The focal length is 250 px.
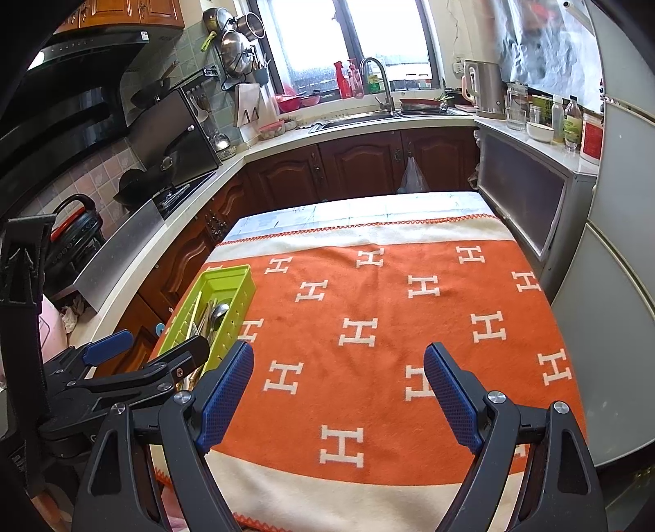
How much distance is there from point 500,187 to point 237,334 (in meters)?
1.039

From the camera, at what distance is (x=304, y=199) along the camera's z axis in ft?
3.835

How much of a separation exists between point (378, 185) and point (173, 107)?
1.023m

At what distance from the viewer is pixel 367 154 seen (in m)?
1.013

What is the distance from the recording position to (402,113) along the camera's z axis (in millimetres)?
1052

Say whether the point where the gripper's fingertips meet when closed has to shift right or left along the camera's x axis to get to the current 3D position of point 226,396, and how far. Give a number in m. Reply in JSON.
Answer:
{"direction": "left", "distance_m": 0.046}

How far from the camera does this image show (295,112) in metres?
1.315

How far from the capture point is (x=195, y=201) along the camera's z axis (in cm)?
67.8

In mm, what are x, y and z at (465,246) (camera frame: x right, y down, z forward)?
(224, -61, 402)

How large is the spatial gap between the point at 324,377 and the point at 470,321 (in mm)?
204

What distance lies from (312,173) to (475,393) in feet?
3.774

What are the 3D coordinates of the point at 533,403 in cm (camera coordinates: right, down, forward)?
(22.0, 13.8, 19.5)

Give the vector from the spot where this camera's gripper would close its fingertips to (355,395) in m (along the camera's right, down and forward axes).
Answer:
(0.018, 0.094, 0.136)

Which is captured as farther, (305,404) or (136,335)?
(136,335)

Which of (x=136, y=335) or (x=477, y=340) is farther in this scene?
(x=136, y=335)

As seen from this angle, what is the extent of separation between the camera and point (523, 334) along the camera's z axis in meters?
0.259

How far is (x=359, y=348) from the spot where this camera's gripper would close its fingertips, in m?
0.190

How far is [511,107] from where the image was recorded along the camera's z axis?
2.089ft

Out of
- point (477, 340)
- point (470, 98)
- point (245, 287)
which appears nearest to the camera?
point (477, 340)

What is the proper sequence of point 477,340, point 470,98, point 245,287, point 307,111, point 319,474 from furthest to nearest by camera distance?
point 307,111
point 470,98
point 245,287
point 477,340
point 319,474

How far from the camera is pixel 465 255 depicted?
0.388m

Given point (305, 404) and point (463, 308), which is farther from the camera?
point (463, 308)

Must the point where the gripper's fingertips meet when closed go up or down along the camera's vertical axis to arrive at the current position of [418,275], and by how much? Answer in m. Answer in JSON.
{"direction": "up", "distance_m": 0.046}

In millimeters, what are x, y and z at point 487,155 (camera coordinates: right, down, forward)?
(644, -546, 848)

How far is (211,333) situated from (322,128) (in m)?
1.103

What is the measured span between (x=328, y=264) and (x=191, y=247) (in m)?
0.508

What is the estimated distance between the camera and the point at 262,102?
3.840 ft
